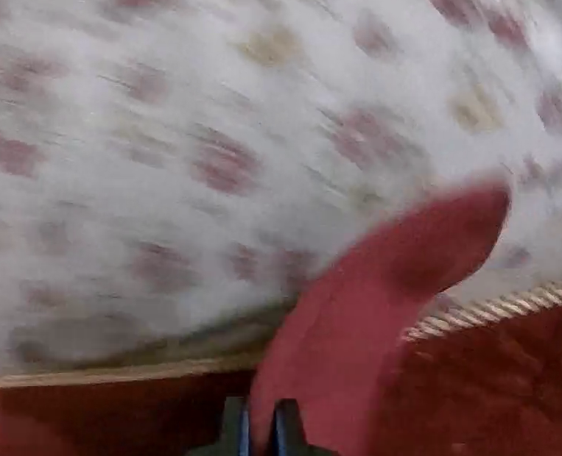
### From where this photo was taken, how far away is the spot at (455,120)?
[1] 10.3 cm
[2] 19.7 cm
[2]

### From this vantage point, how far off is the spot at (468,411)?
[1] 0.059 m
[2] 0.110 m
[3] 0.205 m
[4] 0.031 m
[3]

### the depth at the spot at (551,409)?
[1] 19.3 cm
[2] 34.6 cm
[1]

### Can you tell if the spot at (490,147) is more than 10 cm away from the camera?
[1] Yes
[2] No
[1]

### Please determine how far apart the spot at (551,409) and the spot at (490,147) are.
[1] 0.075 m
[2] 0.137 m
[2]

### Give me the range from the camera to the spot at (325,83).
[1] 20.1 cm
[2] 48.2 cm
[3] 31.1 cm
[1]

